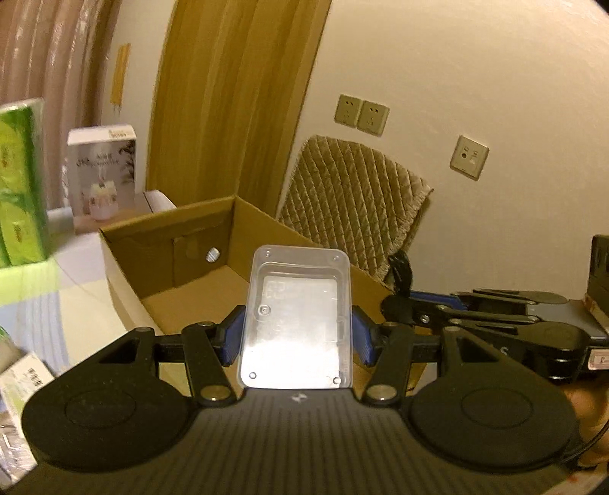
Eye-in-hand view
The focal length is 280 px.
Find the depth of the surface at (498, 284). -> ~60.5 cm.
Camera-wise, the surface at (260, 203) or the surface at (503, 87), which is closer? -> The surface at (503, 87).
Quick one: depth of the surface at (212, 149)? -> ~71.6 cm.
